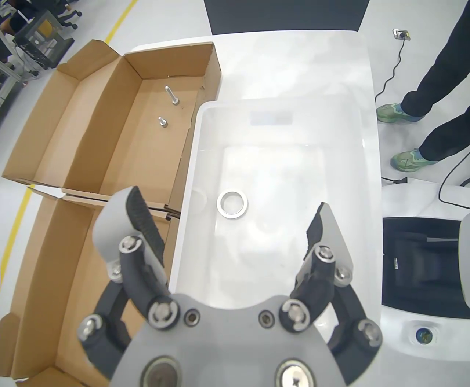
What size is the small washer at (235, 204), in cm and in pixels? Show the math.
True size ~ 5.0 cm
Edges: (216, 204), (247, 204)
Size in pixels = 247 - 216 = 31 px
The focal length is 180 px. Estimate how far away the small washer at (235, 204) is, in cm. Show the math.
Distance from the camera = focal length * true size / size in pixels = 180 * 5.0 / 31 = 29.0 cm
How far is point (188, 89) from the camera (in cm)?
37.9
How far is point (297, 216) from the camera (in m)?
0.266
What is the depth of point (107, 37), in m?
1.807
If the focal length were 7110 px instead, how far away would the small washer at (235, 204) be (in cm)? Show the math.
Distance from the camera = focal length * true size / size in pixels = 7110 * 5.0 / 31 = 1146.8 cm
